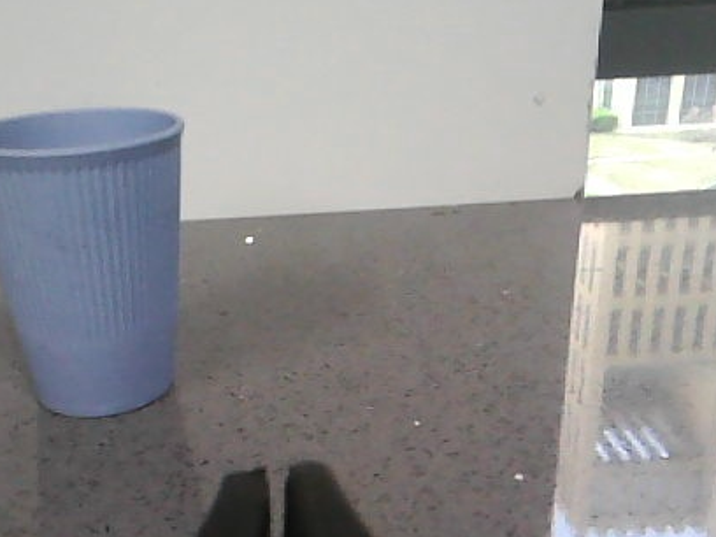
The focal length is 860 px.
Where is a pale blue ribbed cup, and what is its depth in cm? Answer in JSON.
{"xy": [74, 188], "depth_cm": 29.0}
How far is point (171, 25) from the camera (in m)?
0.530
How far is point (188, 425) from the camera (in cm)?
32.9
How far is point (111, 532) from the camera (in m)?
0.271
